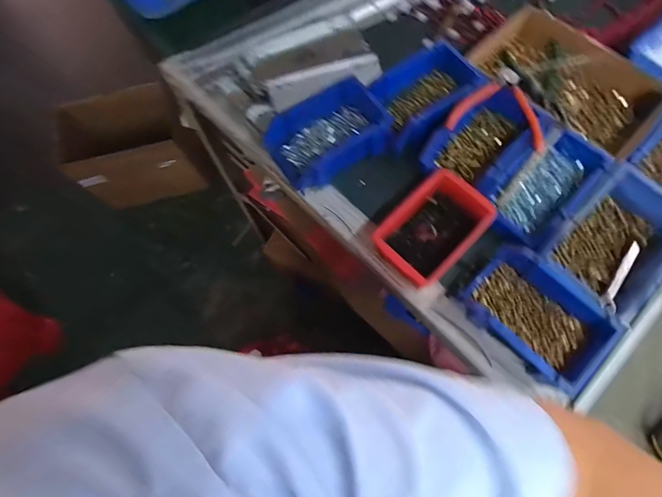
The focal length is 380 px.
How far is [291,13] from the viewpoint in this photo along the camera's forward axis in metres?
0.642

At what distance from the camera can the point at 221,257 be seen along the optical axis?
1424mm

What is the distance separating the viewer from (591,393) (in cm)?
45.5

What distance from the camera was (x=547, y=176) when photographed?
0.499 metres

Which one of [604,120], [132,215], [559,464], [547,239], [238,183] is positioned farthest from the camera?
[132,215]

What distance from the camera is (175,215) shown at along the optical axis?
1.434m

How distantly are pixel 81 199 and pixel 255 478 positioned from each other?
4.721ft

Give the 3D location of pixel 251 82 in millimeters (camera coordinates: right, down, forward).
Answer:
(-120, -254, 590)

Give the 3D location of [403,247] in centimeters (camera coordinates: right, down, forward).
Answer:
(10.3, -0.2, 51.9)

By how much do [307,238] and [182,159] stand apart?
0.578 m

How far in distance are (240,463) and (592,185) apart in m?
0.515

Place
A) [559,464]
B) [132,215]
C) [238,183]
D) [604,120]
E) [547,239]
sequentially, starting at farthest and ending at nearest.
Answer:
[132,215], [238,183], [604,120], [547,239], [559,464]

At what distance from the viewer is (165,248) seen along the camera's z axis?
144.4cm

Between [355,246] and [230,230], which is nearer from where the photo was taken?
[355,246]

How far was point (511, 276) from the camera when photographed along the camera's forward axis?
46.1cm

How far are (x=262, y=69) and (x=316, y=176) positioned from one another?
7.72 inches

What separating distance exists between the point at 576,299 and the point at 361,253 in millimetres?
270

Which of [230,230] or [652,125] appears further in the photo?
[230,230]

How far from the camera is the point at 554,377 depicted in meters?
0.387

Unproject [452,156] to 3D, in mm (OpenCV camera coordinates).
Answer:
(178, -134, 533)

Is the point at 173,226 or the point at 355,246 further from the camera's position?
the point at 173,226

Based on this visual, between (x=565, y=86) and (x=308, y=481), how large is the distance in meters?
0.662

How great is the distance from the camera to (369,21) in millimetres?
626
